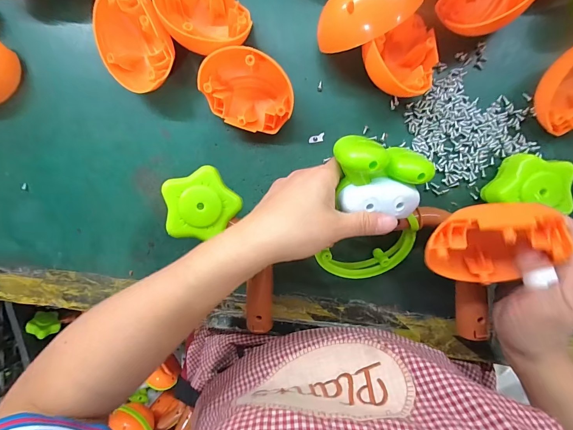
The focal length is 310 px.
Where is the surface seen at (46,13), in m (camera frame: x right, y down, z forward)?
(-0.259, -0.216, 0.339)

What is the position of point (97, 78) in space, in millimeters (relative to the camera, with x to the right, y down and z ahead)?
(-210, -151, 346)

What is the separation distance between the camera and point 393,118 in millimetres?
319

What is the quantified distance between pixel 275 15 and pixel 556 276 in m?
0.330

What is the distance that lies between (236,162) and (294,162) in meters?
0.064

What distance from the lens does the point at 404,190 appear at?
256 millimetres

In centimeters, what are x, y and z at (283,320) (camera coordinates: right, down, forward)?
(-0.4, 11.9, 33.8)

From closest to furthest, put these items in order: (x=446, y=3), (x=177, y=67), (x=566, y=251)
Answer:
(x=566, y=251) → (x=446, y=3) → (x=177, y=67)

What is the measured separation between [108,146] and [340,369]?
1.114 ft

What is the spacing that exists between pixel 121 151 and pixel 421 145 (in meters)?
0.326

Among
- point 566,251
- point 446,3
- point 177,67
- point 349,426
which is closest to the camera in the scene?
point 349,426

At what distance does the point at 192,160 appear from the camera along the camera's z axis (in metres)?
0.345

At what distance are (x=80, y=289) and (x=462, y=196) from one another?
443 millimetres

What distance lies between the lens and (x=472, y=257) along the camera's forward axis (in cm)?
26.7

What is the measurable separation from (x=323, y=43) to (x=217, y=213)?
0.611 feet

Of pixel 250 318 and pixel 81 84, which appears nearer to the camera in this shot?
pixel 250 318

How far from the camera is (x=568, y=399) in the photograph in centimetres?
23.9

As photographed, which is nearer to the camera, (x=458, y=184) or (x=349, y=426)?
(x=349, y=426)

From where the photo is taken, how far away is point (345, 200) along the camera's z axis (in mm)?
256

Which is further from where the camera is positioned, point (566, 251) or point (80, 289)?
point (80, 289)

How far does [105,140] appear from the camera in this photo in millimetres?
352

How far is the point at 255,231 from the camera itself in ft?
0.728

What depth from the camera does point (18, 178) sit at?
362 millimetres
